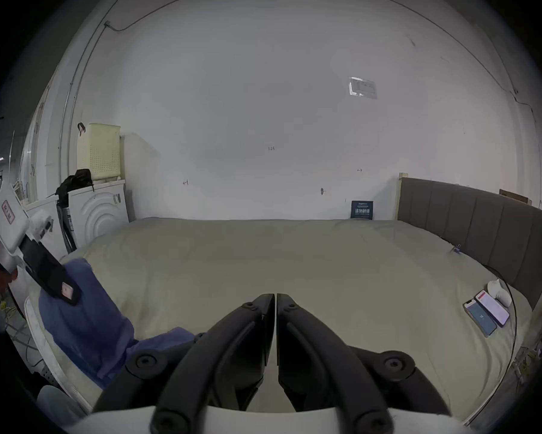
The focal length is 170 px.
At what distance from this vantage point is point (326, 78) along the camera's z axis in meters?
0.883

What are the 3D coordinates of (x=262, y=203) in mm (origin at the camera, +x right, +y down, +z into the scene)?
(-60, -89, 1129)

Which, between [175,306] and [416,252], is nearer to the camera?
[175,306]

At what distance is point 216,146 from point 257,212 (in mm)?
534

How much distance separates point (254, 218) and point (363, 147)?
0.895 meters

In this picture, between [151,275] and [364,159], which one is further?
[364,159]

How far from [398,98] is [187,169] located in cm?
169.6

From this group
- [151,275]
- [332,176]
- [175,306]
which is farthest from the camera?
[332,176]

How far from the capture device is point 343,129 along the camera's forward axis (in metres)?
0.972

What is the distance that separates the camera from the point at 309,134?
100.1cm

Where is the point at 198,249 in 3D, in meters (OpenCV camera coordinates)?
(-0.296, 0.132, 0.644)

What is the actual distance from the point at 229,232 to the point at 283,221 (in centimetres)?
34.2

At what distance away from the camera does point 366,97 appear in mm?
893

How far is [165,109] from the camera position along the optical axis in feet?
3.241

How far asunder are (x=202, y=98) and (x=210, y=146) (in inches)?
15.08

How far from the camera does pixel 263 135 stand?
1.020 meters

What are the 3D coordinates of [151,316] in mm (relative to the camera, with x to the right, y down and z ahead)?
(-278, 228, 287)

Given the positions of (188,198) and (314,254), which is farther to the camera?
(188,198)

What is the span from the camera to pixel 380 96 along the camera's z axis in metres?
0.872

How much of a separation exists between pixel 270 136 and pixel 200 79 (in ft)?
2.389

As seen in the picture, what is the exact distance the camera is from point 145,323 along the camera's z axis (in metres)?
0.261

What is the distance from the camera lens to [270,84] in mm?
922

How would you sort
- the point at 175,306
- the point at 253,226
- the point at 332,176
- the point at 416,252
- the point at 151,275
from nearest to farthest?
1. the point at 175,306
2. the point at 151,275
3. the point at 416,252
4. the point at 253,226
5. the point at 332,176
